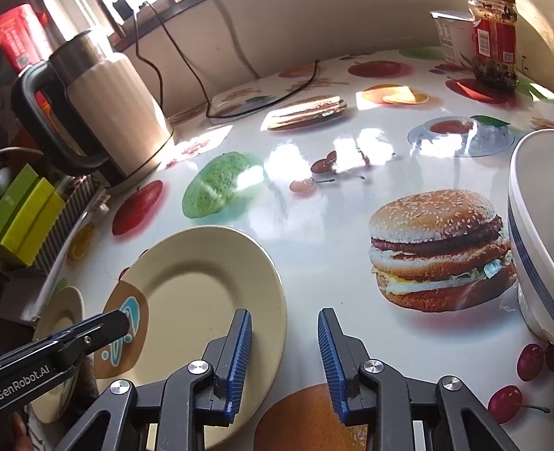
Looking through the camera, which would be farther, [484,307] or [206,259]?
[206,259]

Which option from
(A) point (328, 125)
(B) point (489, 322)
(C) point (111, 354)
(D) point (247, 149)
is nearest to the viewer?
(B) point (489, 322)

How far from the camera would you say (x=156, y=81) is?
45.0cm

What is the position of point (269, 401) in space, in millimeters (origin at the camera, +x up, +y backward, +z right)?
(-85, -108, -4)

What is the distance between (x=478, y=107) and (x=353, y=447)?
31.0cm

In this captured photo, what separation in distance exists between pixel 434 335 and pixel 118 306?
0.666 ft

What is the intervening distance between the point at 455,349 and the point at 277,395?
3.51 inches

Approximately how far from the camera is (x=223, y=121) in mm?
349

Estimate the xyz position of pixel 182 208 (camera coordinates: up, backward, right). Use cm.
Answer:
(1.7, -23.8, -8.9)

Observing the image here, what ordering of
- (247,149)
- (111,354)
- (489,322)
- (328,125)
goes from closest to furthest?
1. (489,322)
2. (111,354)
3. (328,125)
4. (247,149)

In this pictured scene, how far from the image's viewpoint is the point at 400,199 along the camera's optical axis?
0.159 meters

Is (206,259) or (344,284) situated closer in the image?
(344,284)

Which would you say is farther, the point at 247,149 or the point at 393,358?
the point at 247,149

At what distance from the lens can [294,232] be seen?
0.564 ft

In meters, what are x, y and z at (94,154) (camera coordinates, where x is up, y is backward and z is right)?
(0.096, -0.270, -0.233)

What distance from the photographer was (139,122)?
0.300 metres

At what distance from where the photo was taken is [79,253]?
278 mm

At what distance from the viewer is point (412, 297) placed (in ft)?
0.385

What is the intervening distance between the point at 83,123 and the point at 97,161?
56mm

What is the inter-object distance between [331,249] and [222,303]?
0.072 m

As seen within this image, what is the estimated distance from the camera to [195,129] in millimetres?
368

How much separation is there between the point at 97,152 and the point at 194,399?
331 mm

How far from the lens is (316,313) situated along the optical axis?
13.1 centimetres
